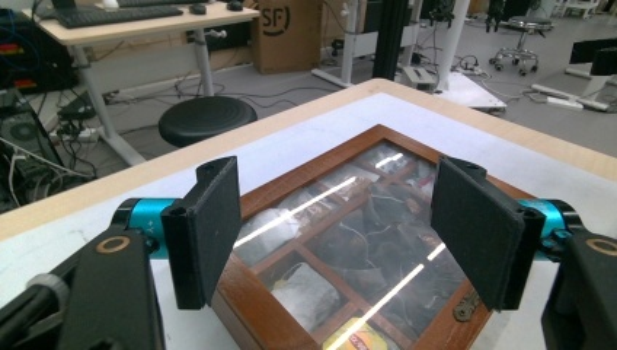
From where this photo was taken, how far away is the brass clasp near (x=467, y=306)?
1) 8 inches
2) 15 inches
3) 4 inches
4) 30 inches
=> 1)
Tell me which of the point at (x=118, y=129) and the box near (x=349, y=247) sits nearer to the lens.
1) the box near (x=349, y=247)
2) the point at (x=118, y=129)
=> 1)
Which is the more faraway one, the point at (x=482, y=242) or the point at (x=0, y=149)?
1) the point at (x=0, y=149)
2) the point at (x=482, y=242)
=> 1)
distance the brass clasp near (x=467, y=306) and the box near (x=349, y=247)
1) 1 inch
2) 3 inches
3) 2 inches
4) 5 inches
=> 2)
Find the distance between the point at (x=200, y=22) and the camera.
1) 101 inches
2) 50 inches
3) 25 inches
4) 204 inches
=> 2)
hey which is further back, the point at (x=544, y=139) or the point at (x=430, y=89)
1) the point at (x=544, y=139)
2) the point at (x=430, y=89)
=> 2)
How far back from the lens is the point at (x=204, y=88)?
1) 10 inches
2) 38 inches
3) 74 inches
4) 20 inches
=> 3)
